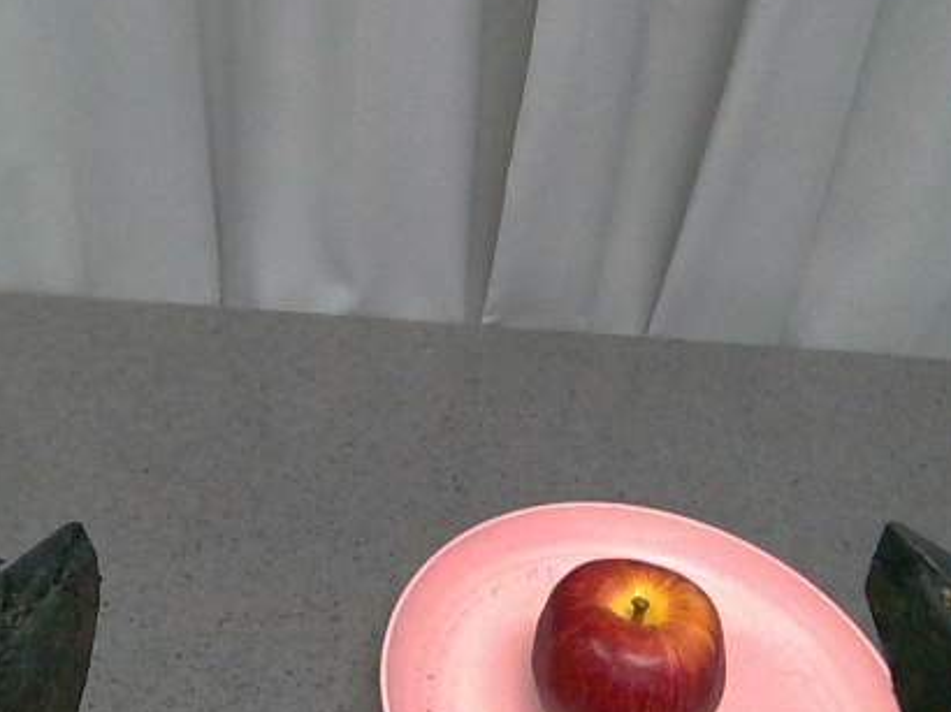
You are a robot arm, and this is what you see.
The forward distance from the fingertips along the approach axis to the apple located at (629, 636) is 182 millimetres.
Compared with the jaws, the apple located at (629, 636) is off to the right.
